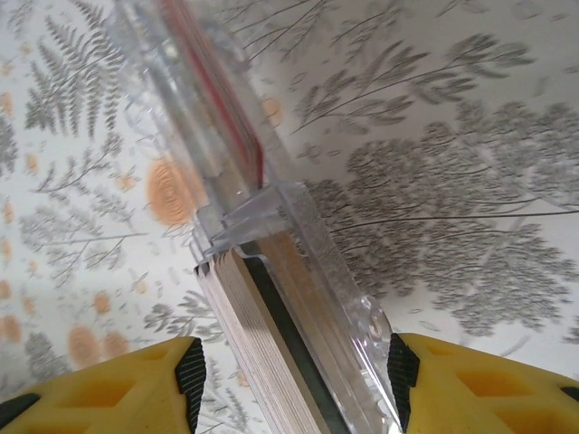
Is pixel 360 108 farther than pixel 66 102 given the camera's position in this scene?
No

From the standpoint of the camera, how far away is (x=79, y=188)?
0.273 meters

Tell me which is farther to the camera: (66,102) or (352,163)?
(66,102)

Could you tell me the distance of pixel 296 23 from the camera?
18.5cm

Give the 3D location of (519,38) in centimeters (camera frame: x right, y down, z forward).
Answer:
(9.5, -7.4, 14.6)

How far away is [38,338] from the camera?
32.4 cm

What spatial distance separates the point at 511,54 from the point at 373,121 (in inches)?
2.48

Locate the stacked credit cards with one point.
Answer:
[259,362]

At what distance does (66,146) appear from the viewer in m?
0.273

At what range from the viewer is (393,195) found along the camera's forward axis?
0.176 meters

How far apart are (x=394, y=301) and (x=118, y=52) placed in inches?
9.36

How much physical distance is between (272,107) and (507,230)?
0.435ft

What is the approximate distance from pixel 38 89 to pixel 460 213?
31.9cm

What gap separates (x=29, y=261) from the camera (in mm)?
314

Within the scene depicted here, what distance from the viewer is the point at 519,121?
149 millimetres

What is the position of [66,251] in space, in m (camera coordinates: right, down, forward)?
(-0.187, 0.029, 0.290)

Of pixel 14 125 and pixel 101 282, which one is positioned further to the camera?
pixel 14 125

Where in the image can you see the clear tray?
[271, 203]

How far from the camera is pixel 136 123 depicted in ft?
0.786
